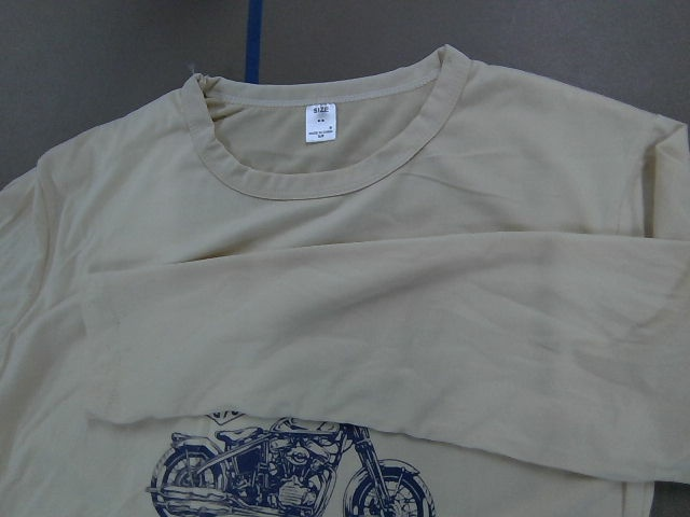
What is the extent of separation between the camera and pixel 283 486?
300 millimetres

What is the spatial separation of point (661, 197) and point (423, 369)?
0.166 metres

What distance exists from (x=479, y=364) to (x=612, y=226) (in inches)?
4.37

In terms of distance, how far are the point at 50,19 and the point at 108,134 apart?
11.8 centimetres

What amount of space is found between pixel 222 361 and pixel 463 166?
7.63 inches

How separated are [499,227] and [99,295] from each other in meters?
0.266

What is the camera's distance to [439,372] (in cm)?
28.4

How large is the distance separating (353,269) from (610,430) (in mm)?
165

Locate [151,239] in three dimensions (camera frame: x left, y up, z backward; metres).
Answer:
(0.134, 0.012, -0.342)

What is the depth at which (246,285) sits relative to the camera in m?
0.320

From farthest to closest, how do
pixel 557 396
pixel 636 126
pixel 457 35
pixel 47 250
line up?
pixel 47 250
pixel 457 35
pixel 636 126
pixel 557 396

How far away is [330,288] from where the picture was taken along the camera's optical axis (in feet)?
1.013

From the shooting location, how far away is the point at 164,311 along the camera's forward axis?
0.328m

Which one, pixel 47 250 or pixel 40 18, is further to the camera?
pixel 40 18

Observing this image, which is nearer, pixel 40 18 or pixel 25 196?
pixel 25 196

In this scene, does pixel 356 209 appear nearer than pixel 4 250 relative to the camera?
Yes

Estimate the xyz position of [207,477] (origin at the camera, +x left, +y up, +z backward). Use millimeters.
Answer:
(86, -137, -309)

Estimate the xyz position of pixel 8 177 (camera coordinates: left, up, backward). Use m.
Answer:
(0.255, 0.060, -0.375)

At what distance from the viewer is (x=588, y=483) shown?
0.266 m

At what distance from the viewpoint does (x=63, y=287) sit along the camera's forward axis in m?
0.350

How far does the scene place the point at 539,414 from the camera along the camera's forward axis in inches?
10.67

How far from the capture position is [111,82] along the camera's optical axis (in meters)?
0.370

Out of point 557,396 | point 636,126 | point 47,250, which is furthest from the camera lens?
point 47,250
